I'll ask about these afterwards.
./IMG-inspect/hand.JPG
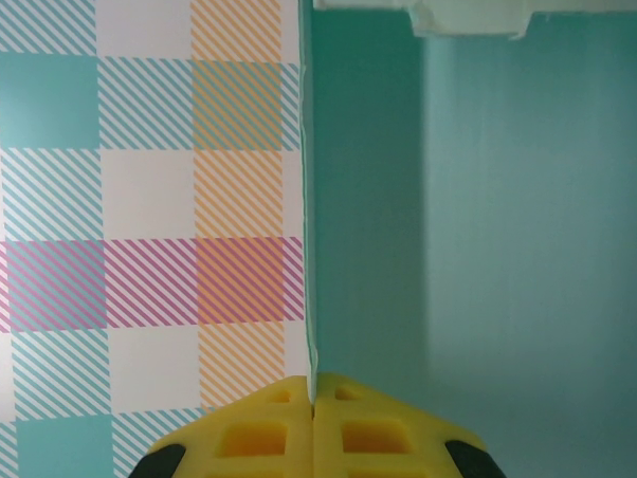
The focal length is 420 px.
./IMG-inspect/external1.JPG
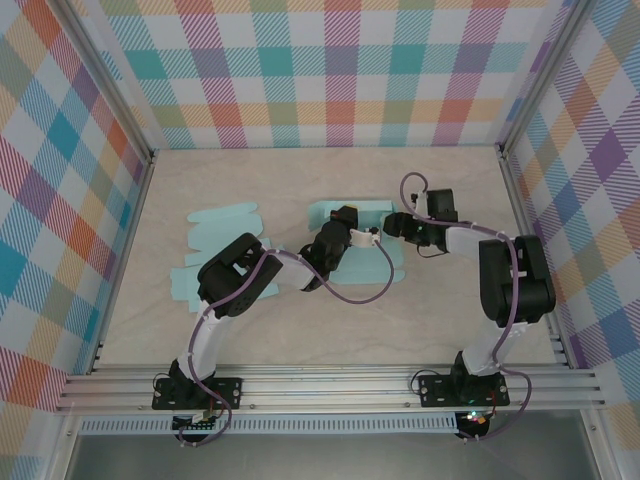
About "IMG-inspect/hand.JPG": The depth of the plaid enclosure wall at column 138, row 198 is 40.2 cm.
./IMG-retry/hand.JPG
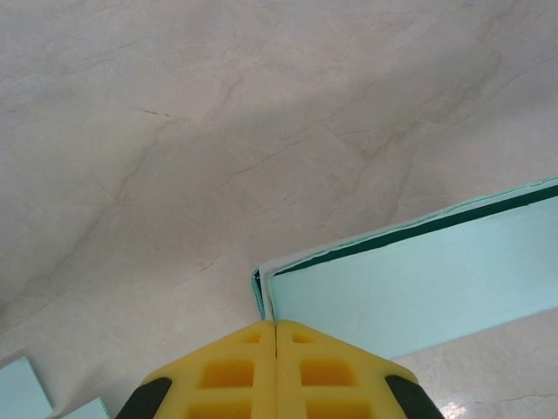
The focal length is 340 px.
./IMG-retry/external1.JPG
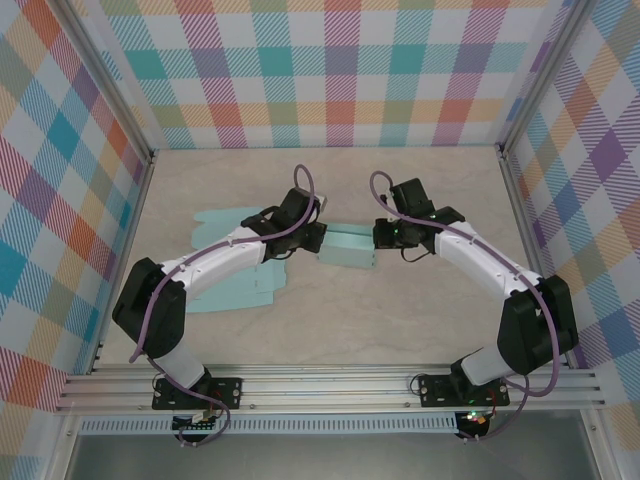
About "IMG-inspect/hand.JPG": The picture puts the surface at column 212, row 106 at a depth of 40.9 cm.
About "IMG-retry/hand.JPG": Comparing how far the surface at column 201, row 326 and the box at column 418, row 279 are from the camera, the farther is the surface at column 201, row 326.
